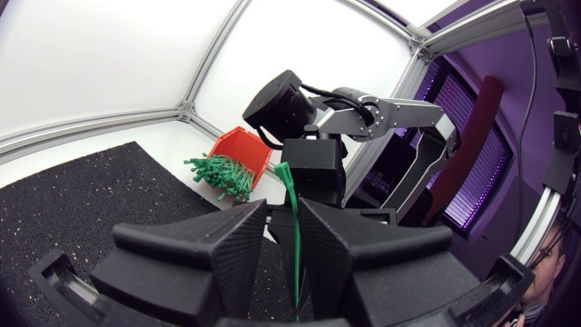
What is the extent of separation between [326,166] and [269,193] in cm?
55.4

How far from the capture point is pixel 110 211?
9.82 inches

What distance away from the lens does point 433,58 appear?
0.579m

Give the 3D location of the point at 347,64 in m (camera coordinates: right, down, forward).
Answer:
(0.245, -0.313, 0.703)

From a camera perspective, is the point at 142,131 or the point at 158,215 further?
the point at 142,131

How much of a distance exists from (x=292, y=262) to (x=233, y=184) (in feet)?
1.020

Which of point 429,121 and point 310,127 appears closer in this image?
point 310,127

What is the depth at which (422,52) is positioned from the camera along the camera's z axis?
59.3cm

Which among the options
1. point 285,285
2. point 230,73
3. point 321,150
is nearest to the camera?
point 321,150

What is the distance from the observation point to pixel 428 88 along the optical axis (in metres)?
2.183

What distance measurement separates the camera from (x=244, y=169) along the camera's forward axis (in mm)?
561

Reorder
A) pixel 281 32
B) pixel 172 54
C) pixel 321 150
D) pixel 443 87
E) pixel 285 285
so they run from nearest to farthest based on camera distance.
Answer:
pixel 321 150
pixel 285 285
pixel 172 54
pixel 281 32
pixel 443 87

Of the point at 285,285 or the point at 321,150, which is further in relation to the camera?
the point at 285,285

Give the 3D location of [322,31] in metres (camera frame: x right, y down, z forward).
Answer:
(0.156, -0.447, 0.687)

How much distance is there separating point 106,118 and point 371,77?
890 millimetres

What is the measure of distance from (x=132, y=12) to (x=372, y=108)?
56.9 centimetres

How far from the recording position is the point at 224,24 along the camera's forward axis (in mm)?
704

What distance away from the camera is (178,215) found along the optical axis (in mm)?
351

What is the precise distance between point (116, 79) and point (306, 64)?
644mm

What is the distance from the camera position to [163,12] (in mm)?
419

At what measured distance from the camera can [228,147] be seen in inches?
26.27

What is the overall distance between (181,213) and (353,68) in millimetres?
723

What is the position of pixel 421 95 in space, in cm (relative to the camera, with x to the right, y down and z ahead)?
(186.6, -70.0, 223.1)
